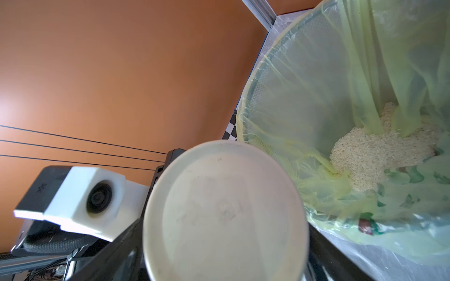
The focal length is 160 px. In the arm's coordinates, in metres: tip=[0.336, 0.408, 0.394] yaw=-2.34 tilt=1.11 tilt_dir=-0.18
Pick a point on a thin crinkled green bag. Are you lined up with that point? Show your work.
Thin crinkled green bag: at (304, 84)
Going straight down, the gripper lands at: (221, 227)
Gap right in the image ≈ 0.010 m
Gap up in the image ≈ 0.187 m
Image right, in the arm's axes = (cos(yaw), sin(yaw)) = (cos(-2.34), sin(-2.34)) = (-0.696, -0.718)
Image up, in the arm's axes = (-sin(yaw), cos(yaw)) = (0.718, -0.696)
Move = gap right × image right + gap up × image up = 0.010 × (-0.696, -0.718) + 0.187 × (0.718, -0.696) = (0.127, -0.137) m
Goal = tip + move = (0.336, 0.408) + (0.127, -0.137) = (0.463, 0.271) m
Length of the move = √(0.127² + (-0.137)²) = 0.187 m
Lined up (within 0.02 m)? 0.187 ≥ 0.02, so no
